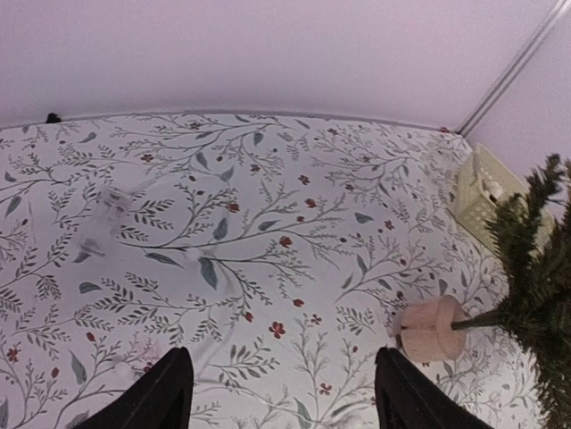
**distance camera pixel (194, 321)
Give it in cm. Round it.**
Roughly 27 cm.

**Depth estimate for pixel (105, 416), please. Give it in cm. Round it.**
5 cm, roughly.

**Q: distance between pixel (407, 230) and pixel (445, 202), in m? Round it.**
About 0.15 m, straight-line.

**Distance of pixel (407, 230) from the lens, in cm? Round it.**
Around 44 cm.

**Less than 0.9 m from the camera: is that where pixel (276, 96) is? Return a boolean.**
True

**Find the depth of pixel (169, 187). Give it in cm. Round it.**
Depth: 34 cm.

